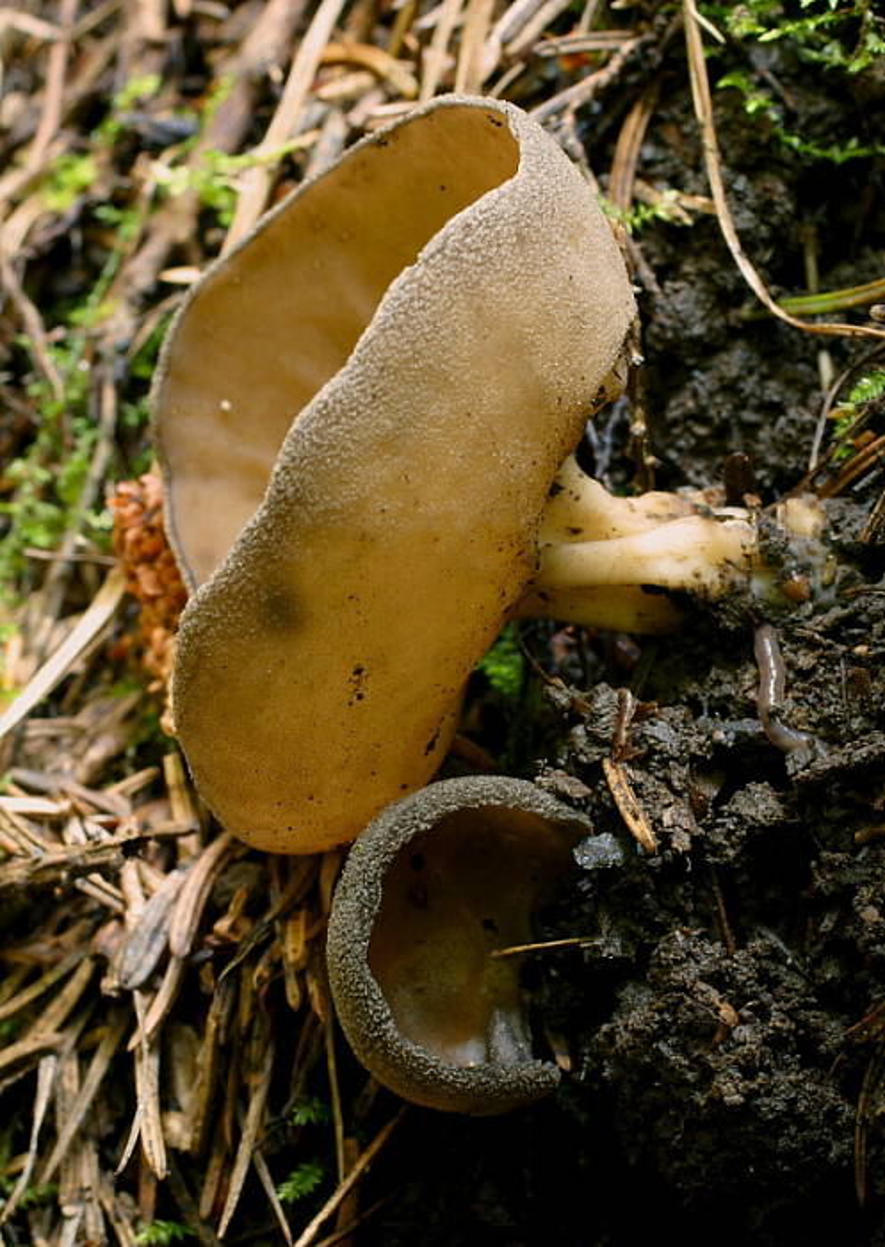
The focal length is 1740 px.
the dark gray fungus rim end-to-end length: 1.9 cm
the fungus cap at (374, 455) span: 4.3 cm
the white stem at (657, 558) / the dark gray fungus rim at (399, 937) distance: 2.8 cm
